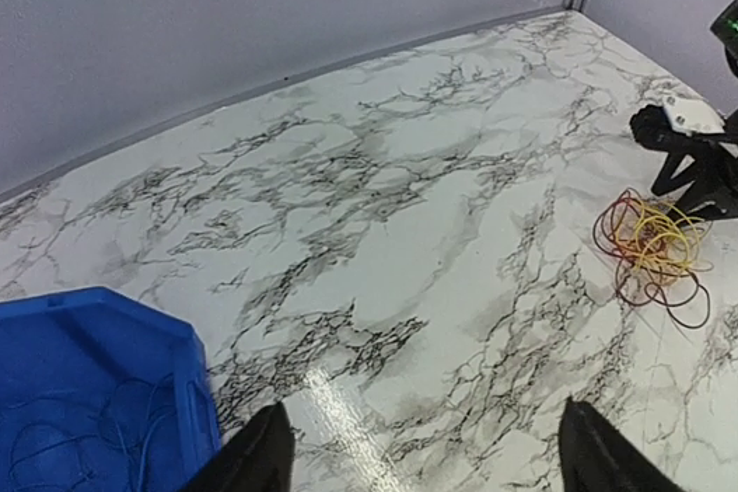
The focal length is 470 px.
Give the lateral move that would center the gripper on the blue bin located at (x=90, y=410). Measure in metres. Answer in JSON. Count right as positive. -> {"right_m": -0.234}
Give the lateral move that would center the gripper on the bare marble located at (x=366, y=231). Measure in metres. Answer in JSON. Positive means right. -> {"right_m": -0.047}
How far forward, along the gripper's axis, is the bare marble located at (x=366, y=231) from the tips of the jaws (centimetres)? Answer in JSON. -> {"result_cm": 27.9}
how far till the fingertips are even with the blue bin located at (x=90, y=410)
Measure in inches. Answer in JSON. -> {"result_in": 3.9}
